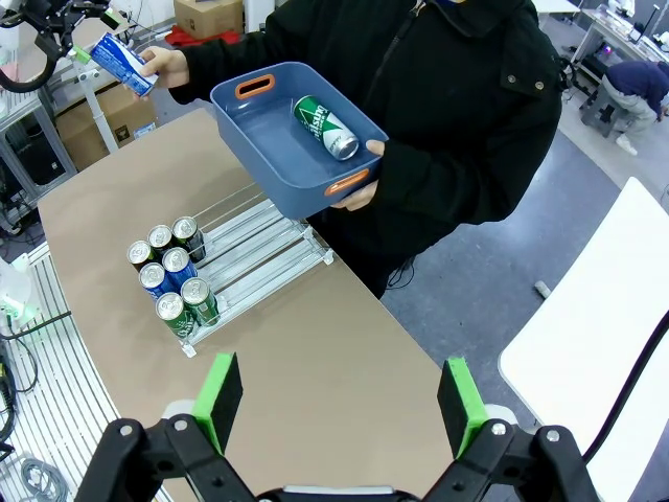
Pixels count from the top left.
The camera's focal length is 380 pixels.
If the camera turned away from the blue can located at x=112, y=54 by mistake, from which edge of the view would the blue can located at x=112, y=54 leave, right or left?
Options: left | right
left
If a cursor moved straight across the picture from right to left, would it pass the green can located at x=321, y=122 before the blue can located at x=112, y=54?
Options: no | yes
yes
If the blue tub located at x=286, y=161 were tagged 'large' and the green can located at x=321, y=122 tagged 'small', would the tags be wrong?
Options: yes | no
no
Compared with the blue tub located at x=286, y=161, is the green can located at x=321, y=122 the object that calls for a wider grip from the robot hand?
Options: yes | no
no
